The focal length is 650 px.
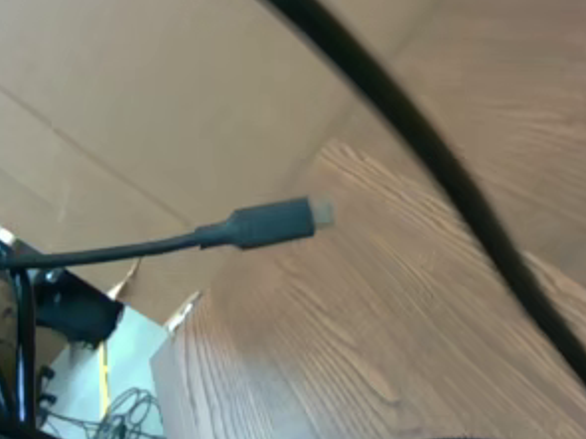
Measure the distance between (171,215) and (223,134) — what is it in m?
0.138

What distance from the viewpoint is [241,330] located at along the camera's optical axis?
0.808 m

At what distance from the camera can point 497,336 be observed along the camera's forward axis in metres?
0.496

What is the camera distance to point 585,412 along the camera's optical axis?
0.404 meters

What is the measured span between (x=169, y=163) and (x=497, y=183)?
18.82 inches

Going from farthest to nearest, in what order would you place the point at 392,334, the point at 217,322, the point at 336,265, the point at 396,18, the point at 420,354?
1. the point at 396,18
2. the point at 217,322
3. the point at 336,265
4. the point at 392,334
5. the point at 420,354

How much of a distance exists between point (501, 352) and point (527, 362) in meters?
0.026

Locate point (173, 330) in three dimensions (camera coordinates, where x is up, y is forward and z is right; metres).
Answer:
(-0.167, 0.961, -0.178)

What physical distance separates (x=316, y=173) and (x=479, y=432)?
51.2 cm

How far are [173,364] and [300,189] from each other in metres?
0.303

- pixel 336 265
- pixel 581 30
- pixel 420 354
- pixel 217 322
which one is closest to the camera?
pixel 420 354

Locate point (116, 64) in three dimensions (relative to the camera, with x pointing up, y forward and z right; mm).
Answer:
(201, 858, -230)

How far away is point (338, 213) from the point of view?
795mm

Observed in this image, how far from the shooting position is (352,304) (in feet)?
2.176

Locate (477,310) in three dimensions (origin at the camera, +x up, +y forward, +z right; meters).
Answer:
(-0.076, 0.528, 0.153)

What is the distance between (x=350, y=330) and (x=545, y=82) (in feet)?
1.024

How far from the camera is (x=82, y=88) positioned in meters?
0.855

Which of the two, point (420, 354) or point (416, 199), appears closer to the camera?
point (420, 354)

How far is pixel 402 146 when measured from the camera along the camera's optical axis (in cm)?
77.7

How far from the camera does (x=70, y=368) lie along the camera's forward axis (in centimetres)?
393.7

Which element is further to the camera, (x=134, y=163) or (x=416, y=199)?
(x=134, y=163)

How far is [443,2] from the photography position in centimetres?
92.2

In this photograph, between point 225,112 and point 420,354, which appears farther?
point 225,112
